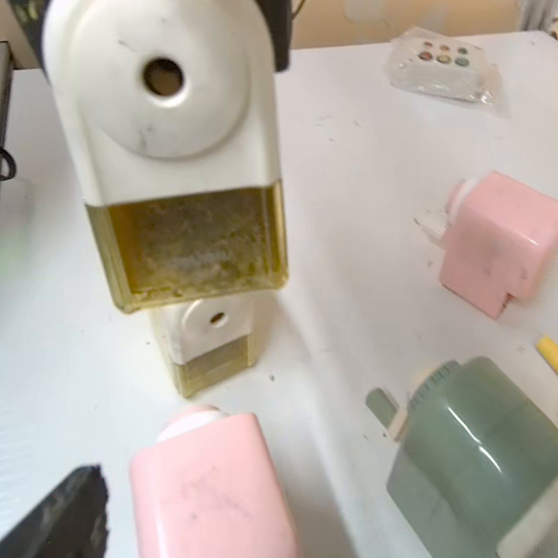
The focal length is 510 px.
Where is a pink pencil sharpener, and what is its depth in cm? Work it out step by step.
Position in the image: (215, 527)
Edge pixels: (139, 549), (293, 523)
Size in the image = √((293 - 139)² + (549 - 523)²) = 156 px
Physical size ≈ 5.5 cm
Distance = focal length × physical size / size in the image = 510 × 5.5 / 156 = 18.0 cm
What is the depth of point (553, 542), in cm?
26.4
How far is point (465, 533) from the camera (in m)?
0.228
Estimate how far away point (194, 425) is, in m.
0.211
